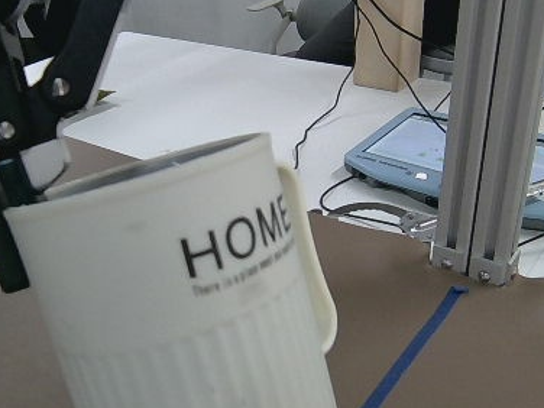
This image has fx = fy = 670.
Input: the depth at point 514,113?
A) 25.1 centimeters B) 12.3 centimeters C) 51.3 centimeters D) 104.7 centimeters
Output: C
Input: Give the depth of point 119,196 relative to the camera.
A) 38.2 centimeters B) 18.3 centimeters C) 55.3 centimeters D) 26.4 centimeters
Output: B
Input: Between point 311,148 and the aluminium post located at 512,61, what's the distance?
A) 59.7 centimeters B) 87.4 centimeters C) 128.1 centimeters
Output: A
Input: Give me the depth of the aluminium post located at 512,61.
A) 85.3 centimeters B) 28.6 centimeters C) 49.4 centimeters
Output: C
Input: Tell me the distance between the camera and the cup located at 200,337.
A) 19.5 centimeters B) 41.6 centimeters
Output: A
